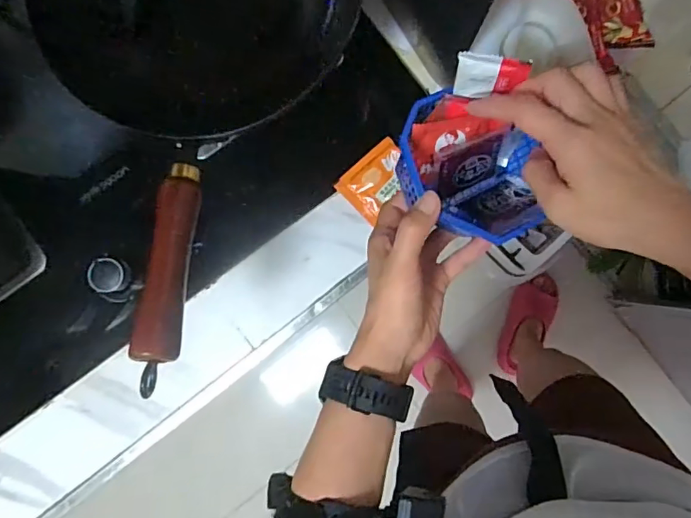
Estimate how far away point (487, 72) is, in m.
0.341
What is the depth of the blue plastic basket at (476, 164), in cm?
38.1
